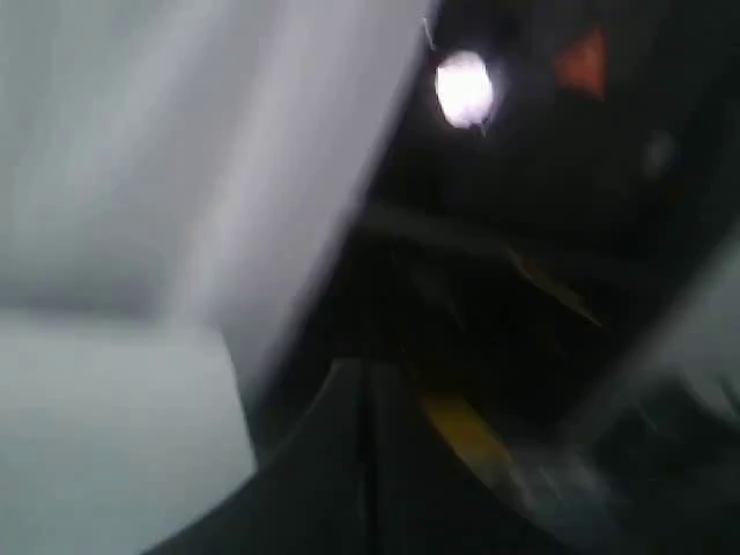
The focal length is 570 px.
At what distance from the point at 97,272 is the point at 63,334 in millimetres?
147

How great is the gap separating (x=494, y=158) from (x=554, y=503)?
87.1 centimetres

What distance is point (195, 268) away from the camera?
0.891m

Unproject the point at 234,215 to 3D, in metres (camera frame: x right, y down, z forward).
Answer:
(-0.208, -0.059, 0.881)

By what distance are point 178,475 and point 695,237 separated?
1.395 m

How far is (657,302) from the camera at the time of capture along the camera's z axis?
1.504 meters

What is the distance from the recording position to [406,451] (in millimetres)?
82

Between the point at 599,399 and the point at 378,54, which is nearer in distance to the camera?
the point at 378,54

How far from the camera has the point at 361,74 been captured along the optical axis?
0.874 metres

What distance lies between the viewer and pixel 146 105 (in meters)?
0.761

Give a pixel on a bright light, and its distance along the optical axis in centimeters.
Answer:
(465,87), 129.7 centimeters

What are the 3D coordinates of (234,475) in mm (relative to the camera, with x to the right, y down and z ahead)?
(-133, 219, 565)

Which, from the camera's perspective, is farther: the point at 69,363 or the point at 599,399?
the point at 599,399

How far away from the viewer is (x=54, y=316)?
82.5cm

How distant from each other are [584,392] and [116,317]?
1.276m

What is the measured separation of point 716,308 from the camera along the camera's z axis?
1.398m

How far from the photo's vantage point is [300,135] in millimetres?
871

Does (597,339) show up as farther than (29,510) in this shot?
Yes
